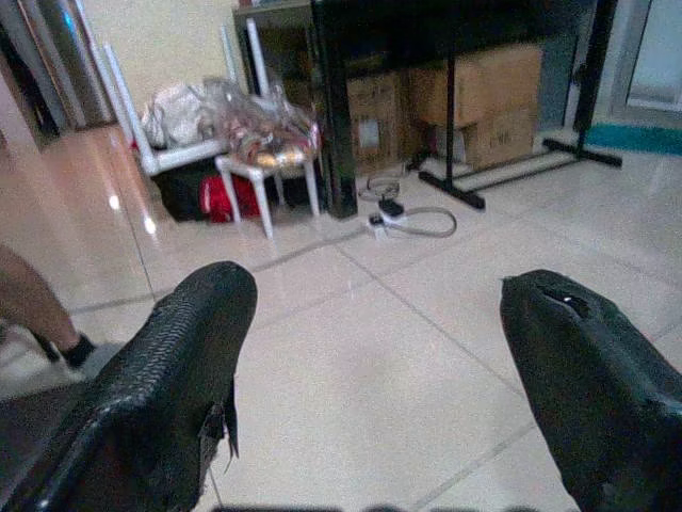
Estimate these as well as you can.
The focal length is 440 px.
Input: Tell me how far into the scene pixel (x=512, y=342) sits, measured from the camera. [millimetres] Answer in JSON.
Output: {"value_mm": 95}
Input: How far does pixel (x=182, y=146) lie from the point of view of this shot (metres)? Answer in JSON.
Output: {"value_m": 1.521}
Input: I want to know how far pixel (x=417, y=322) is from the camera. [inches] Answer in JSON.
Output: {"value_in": 40.9}
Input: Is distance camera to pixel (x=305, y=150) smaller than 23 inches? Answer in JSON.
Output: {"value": false}
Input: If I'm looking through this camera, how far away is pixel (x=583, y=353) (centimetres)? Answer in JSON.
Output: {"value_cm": 7.2}
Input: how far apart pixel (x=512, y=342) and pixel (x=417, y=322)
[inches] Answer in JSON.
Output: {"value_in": 37.9}
